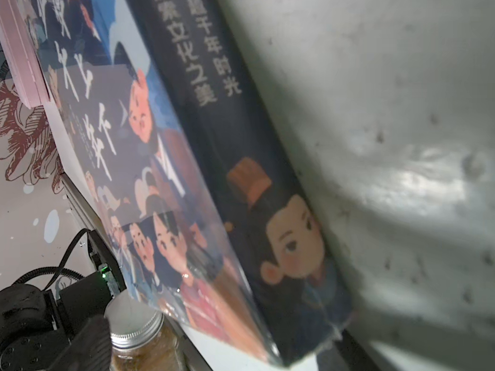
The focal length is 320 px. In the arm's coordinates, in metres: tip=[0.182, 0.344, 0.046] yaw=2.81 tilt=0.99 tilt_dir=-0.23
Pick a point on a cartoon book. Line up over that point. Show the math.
Cartoon book: at (223, 256)
Going straight down, the gripper lands at: (223, 322)
Offset right in the picture ≈ 0.000 m
Offset up in the picture ≈ 0.028 m
Picture right, in the arm's axes = (cos(yaw), sin(yaw)) = (cos(2.81), sin(2.81)) = (-0.946, 0.326)
Picture up, in the arm's axes = (-sin(yaw), cos(yaw)) = (-0.326, -0.946)
Move = offset right × picture right + offset up × picture up = 0.000 × (-0.946, 0.326) + 0.028 × (-0.326, -0.946) = (-0.009, -0.026) m
New position = tip + move = (0.182, 0.344) + (-0.009, -0.026) = (0.173, 0.318) m
Distance to move = √((-0.009)² + (-0.026)²) = 0.028 m
Already lined up (within 0.02 m)? 0.028 ≥ 0.02, so no
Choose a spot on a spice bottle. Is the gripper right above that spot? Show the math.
Spice bottle: at (147, 358)
Going straight down, the gripper lands at: (223, 322)
Offset right in the picture ≈ -0.080 m
Offset up in the picture ≈ -0.145 m
Picture right, in the arm's axes = (cos(yaw), sin(yaw)) = (cos(2.81), sin(2.81)) = (-0.946, 0.326)
Picture up, in the arm's axes = (-sin(yaw), cos(yaw)) = (-0.326, -0.946)
Move = offset right × picture right + offset up × picture up = -0.080 × (-0.946, 0.326) + (-0.145) × (-0.326, -0.946) = (0.123, 0.111) m
New position = tip + move = (0.182, 0.344) + (0.123, 0.111) = (0.305, 0.455) m
Distance to move = √(0.123² + 0.111²) = 0.166 m
Lined up (within 0.02 m)? 0.166 ≥ 0.02, so no
